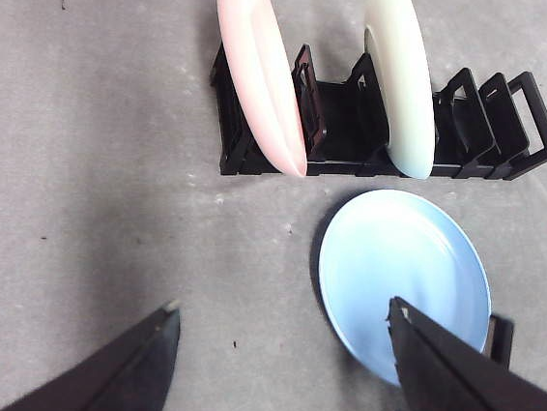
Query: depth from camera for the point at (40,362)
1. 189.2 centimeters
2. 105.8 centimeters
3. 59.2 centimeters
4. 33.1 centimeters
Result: 4
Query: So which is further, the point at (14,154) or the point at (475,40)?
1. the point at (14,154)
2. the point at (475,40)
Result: 2
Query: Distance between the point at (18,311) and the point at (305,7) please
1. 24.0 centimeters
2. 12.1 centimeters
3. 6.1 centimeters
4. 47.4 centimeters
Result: 4
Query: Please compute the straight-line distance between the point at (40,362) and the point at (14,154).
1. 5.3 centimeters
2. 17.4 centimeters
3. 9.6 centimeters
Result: 2
